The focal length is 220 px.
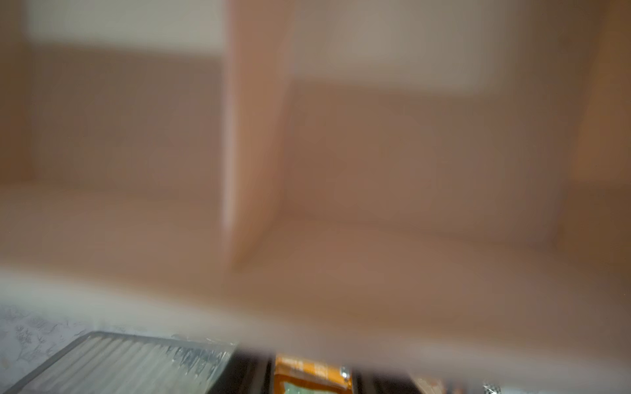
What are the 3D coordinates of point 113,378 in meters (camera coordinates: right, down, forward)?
(-0.295, 0.257, 0.329)

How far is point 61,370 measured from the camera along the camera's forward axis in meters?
0.333

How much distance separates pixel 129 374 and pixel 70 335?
0.333 feet

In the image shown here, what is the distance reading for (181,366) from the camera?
1.047ft

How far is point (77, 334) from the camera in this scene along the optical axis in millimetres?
325

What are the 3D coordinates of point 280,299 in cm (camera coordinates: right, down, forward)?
(-1.0, 3.1, 7.0)

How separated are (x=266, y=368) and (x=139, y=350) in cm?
38.3

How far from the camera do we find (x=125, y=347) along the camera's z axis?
1.058ft

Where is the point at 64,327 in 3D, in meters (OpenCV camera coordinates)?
(-0.362, 0.184, 0.324)

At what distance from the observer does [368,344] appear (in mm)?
61

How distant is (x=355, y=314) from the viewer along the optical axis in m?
0.067

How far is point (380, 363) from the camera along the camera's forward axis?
59mm

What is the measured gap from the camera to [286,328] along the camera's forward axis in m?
0.065

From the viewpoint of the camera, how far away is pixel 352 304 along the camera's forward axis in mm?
69
